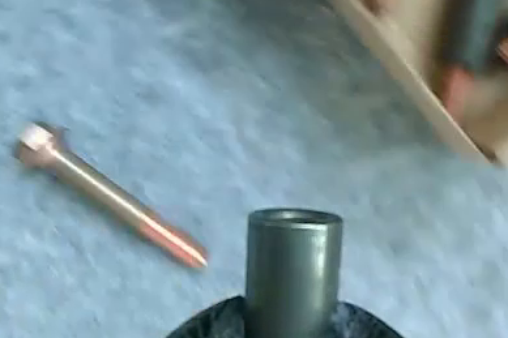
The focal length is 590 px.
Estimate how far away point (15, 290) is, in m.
0.22
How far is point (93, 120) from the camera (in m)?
0.20
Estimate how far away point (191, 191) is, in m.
0.21
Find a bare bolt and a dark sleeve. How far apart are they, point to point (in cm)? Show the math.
Bare bolt: pixel (112, 196), depth ≈ 20.6 cm
Dark sleeve: pixel (295, 270), depth ≈ 9.9 cm
Difference in the image plane ≈ 7.0 cm
Depth difference = 20.6 − 9.9 = 10.7 cm
Straight-line distance = √(difference in the image plane² + depth difference²) = √(7.0² + 10.7²) = 12.8 cm
